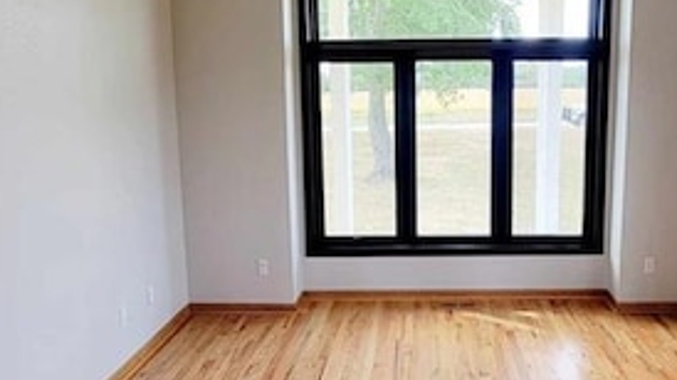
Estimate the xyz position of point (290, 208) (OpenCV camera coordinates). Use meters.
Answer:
(-0.28, 0.12, 4.21)

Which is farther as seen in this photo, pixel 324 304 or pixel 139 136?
pixel 324 304

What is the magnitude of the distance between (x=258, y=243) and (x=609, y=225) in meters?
2.37

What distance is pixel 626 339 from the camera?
3.58 metres

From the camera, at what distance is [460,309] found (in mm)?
4186

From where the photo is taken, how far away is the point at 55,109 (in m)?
2.86

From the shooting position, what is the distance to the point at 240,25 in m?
4.03

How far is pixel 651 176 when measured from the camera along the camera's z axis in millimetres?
3825

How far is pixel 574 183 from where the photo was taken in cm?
425

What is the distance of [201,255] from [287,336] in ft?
2.83

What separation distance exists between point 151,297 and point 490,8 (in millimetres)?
2791

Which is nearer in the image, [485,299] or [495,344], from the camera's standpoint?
[495,344]

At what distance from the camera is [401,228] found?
14.7ft

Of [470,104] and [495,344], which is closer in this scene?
[495,344]

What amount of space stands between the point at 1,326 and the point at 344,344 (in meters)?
1.81

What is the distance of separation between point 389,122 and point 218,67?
1.16 m

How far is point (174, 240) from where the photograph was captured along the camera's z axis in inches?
166

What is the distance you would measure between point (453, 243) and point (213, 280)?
5.41 ft

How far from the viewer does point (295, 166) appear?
4.28m

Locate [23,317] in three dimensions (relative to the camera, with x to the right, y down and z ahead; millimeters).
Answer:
(-1210, 497, 2673)

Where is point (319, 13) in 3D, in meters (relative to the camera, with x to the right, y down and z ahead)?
(-0.10, -1.20, 4.32)
